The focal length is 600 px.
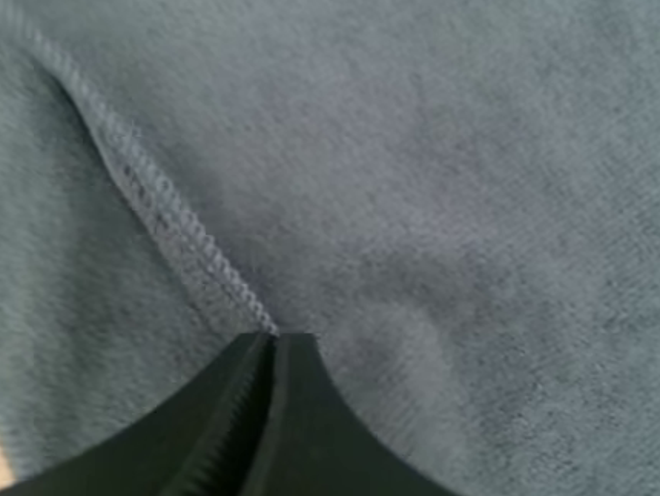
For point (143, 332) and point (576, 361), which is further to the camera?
point (576, 361)

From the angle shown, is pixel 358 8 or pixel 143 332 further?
pixel 358 8

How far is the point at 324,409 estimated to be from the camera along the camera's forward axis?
8.6 cm

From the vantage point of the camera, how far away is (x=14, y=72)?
145mm

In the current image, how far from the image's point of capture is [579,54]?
0.580ft

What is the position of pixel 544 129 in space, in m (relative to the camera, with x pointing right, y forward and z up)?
(0.063, 0.172, 0.035)

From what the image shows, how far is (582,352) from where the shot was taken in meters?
0.166

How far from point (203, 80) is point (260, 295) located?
5.8cm

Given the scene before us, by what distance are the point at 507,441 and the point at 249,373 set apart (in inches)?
3.54

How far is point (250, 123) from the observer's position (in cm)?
15.5

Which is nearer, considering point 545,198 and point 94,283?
point 94,283

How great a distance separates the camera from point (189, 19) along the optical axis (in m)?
0.154

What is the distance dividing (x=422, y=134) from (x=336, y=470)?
11.6 cm

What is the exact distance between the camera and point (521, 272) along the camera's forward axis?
0.165 metres

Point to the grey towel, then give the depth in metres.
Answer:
[498, 119], 0.170 metres

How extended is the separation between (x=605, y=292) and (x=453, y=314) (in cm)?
4.7

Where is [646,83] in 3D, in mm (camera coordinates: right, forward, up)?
(98, 180, 51)

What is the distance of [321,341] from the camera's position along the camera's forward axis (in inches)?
5.95
